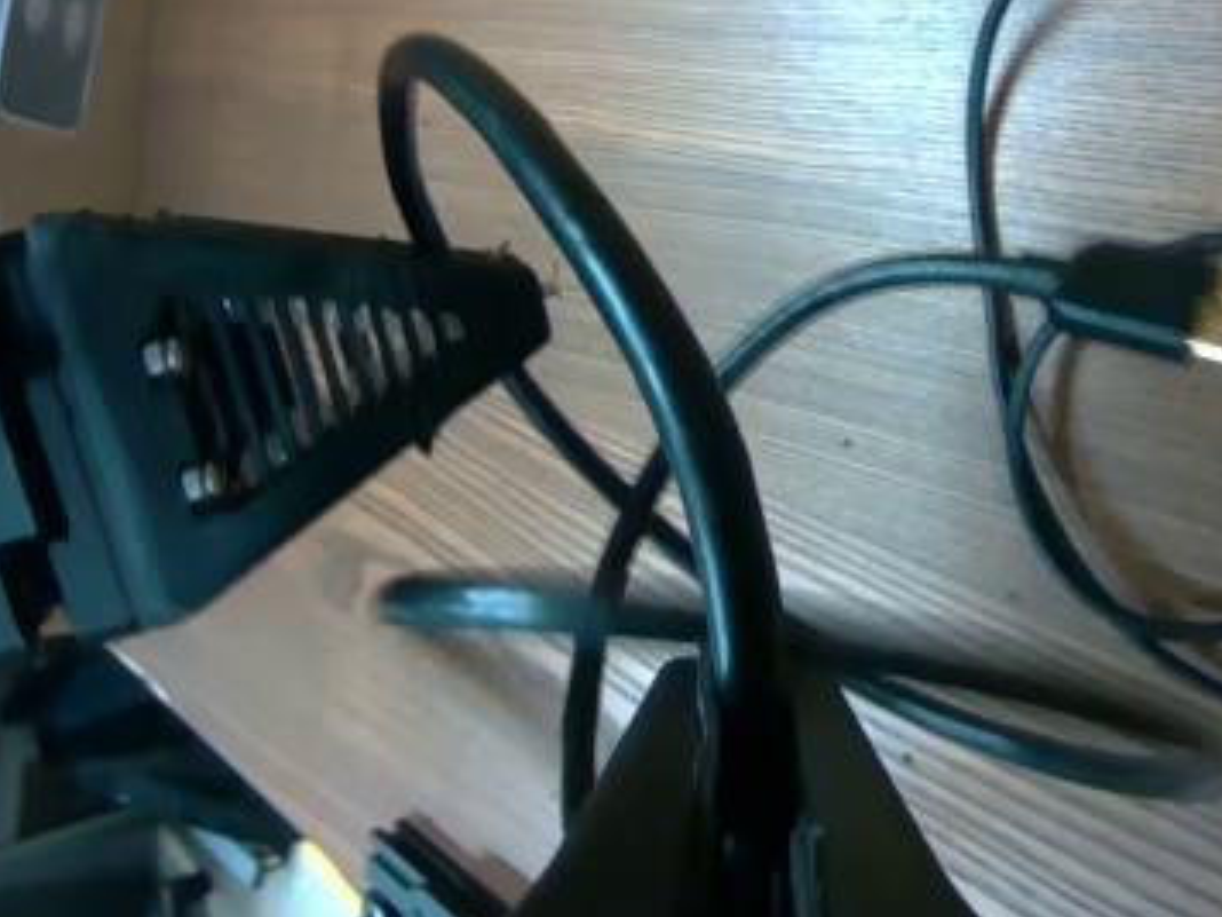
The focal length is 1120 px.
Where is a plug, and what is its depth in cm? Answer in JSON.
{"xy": [1141, 297], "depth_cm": 32.2}
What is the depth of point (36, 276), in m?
0.16
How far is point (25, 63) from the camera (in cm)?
19.5
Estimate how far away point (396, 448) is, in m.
0.19
